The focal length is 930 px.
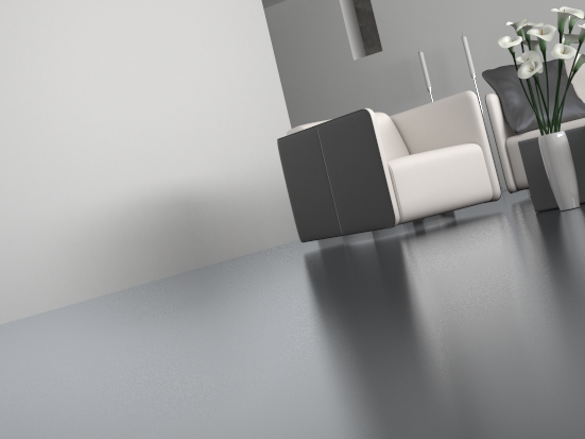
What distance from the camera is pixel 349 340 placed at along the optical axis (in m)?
1.69

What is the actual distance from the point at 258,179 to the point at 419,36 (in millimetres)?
2376

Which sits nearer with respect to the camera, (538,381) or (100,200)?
(538,381)

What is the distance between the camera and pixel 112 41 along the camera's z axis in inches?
235

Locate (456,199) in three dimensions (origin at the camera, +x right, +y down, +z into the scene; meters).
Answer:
(0.84, -0.11, 4.90)

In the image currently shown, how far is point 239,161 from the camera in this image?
694cm

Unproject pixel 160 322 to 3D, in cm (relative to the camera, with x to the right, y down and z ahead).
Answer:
(-41, 32, 287)

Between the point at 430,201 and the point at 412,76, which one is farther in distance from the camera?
the point at 412,76

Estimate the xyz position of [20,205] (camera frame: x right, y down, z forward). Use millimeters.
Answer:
(-1504, -75, 5087)

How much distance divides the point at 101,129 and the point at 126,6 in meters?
0.97

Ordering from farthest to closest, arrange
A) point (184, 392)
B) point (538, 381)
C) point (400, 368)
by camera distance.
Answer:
point (184, 392), point (400, 368), point (538, 381)

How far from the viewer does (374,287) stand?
2.51m

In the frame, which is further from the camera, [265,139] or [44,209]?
[265,139]

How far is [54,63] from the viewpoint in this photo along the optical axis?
550 cm

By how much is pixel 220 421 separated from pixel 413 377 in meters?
0.26

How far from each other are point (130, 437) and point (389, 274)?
1.59 metres

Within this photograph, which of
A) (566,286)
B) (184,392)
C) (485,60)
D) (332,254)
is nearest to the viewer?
(184,392)

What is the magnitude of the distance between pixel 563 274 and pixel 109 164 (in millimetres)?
4189

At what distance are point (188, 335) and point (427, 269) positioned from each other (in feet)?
2.41

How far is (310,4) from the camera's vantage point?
899 cm

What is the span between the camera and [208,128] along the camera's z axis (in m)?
6.69

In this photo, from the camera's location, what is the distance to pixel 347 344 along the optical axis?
5.40 ft

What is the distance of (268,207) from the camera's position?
23.4ft
